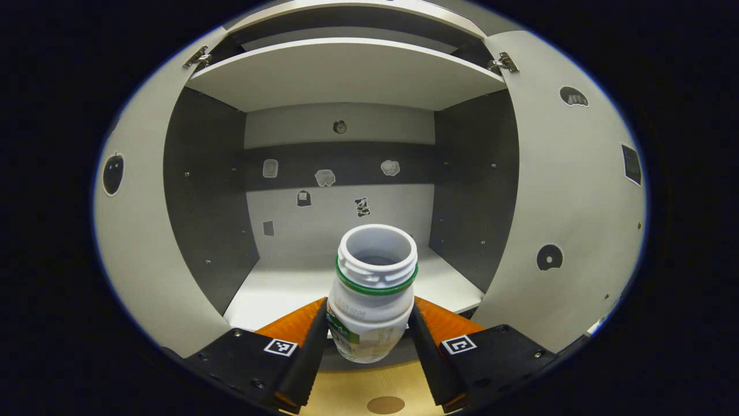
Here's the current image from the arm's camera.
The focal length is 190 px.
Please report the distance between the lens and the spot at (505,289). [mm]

211

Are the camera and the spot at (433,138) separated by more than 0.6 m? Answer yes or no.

no

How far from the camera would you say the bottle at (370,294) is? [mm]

74

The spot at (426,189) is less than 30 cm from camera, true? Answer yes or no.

no

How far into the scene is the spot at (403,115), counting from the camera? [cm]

40.6

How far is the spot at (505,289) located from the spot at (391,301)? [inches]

10.5

